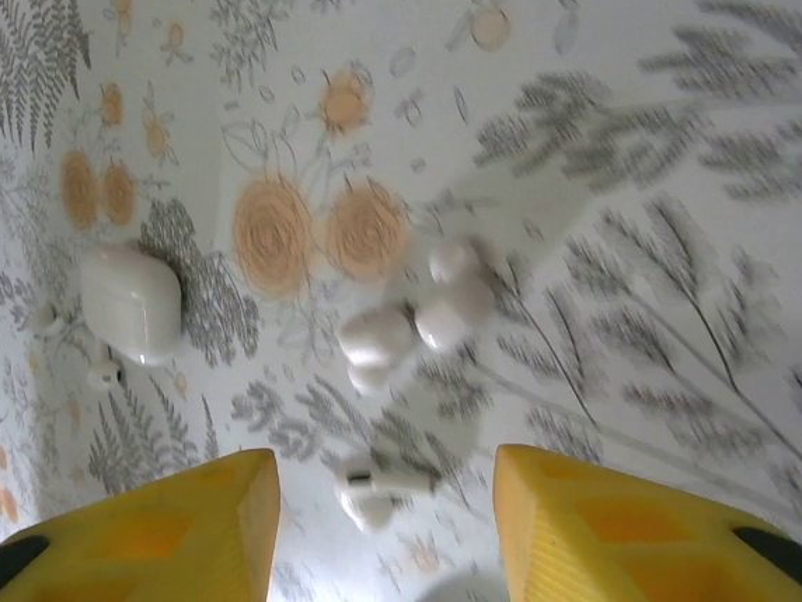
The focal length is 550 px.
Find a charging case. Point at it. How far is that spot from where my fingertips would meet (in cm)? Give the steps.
Where the fingertips would meet: at (386, 473), depth ≈ 9.3 cm
Charging case: at (131, 296), depth ≈ 21.5 cm
Ahead = object depth − fingertip depth = 21.5 − 9.3 = 12.2 cm
Right of the fingertips ≈ -9.9 cm
Down from the fingertips ≈ -2.3 cm
Straight-line distance = √(ahead² + right² + down²) = √(12.2² + (-9.9)² + (-2.3)²) = 15.9 cm
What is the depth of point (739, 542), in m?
0.060
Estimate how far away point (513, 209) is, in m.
0.131
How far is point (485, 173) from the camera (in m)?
0.134
